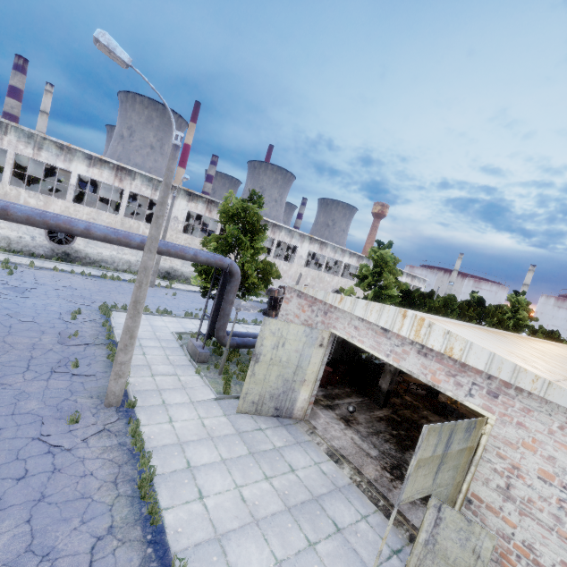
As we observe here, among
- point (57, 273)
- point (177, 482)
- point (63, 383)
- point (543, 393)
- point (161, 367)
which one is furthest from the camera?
point (57, 273)

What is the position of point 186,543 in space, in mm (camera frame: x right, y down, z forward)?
(-2030, 5437, 6004)

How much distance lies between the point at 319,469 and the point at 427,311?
2240 cm

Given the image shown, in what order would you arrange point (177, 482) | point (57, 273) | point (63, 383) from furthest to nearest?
point (57, 273)
point (63, 383)
point (177, 482)

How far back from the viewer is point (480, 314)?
41.3 metres

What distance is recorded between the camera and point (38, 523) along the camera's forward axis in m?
5.58

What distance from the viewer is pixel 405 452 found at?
458 inches

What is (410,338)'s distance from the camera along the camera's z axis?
854cm

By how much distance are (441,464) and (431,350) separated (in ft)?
9.72

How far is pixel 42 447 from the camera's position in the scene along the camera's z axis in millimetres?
7196

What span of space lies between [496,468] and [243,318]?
61.7ft

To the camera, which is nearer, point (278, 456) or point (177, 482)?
point (177, 482)

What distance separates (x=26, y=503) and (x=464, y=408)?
71.2ft

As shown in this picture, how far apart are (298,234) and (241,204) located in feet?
82.1

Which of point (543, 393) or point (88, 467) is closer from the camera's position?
point (543, 393)

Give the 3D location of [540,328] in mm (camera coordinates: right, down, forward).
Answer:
(59749, 10508, 66528)

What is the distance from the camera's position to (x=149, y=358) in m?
13.3

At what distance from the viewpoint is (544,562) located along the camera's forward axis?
19.2 ft

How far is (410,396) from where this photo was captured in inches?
705

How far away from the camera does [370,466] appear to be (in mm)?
10081

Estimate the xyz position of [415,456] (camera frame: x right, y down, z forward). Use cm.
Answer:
(258, 339, 561)

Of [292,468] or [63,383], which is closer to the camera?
[292,468]

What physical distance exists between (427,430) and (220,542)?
16.5ft
